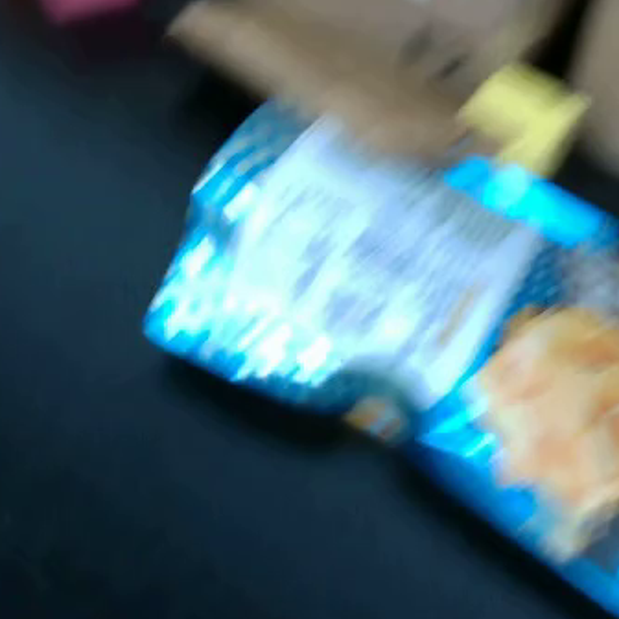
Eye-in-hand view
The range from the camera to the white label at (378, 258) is 37.1 centimeters.
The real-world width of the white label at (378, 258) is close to 9.0 centimeters.
